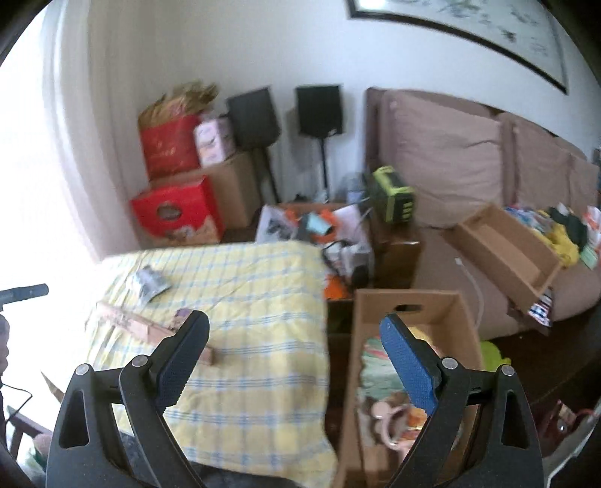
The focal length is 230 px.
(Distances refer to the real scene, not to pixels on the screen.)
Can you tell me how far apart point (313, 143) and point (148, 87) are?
83.8 cm

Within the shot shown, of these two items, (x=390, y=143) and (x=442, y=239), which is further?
(x=390, y=143)

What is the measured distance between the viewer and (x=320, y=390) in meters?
0.245

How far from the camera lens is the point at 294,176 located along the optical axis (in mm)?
1145

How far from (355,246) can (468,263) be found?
1.240ft

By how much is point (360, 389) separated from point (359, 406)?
3.6 cm

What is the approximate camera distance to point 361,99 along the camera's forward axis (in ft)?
2.893

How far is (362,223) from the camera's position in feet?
2.542

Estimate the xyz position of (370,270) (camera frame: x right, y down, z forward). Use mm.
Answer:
(192, 55, 565)

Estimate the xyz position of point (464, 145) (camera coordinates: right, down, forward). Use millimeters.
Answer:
(649, -394, 640)

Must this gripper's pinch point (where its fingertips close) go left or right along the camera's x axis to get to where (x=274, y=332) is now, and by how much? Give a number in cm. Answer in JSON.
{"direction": "left", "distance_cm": 2.8}

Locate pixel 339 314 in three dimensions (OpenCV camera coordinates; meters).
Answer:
(0.119, 0.174, 0.583)

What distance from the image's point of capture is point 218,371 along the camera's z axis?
24.7 centimetres

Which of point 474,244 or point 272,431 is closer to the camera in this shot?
point 272,431

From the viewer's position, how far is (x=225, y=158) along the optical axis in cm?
78.1

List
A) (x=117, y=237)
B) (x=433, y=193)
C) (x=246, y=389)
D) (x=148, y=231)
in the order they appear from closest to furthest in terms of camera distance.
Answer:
(x=246, y=389)
(x=117, y=237)
(x=433, y=193)
(x=148, y=231)

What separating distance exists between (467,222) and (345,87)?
0.781 m

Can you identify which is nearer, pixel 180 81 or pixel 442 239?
pixel 442 239

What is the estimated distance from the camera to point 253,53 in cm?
75.9

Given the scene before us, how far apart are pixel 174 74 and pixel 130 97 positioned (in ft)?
1.135

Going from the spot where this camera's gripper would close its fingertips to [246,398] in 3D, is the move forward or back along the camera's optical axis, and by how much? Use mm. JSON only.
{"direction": "forward", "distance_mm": 88}

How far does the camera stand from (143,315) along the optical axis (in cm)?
33.1

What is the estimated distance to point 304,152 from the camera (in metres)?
1.073

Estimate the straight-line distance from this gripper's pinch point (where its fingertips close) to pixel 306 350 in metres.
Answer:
0.166

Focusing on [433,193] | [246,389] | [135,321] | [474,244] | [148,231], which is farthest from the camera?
[148,231]

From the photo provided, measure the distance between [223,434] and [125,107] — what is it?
0.968 meters

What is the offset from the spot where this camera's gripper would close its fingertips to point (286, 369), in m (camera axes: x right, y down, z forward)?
(-0.011, 0.105, 0.115)
